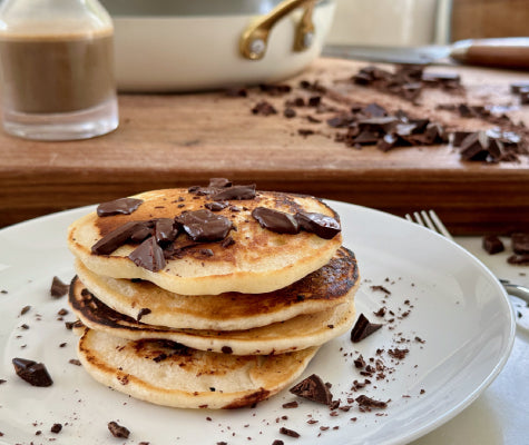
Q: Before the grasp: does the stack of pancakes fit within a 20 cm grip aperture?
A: yes
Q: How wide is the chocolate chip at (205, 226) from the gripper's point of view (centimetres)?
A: 2.0 cm
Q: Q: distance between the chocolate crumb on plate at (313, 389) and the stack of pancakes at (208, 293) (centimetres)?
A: 5.2 cm
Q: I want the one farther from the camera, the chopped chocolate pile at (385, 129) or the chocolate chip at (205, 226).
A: the chopped chocolate pile
